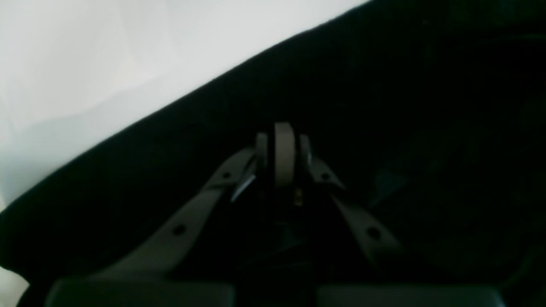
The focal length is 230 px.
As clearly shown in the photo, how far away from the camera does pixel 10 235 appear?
11.9 centimetres

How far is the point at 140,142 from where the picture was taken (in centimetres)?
13.2

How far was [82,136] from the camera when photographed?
140mm

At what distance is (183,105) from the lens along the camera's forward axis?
145 millimetres
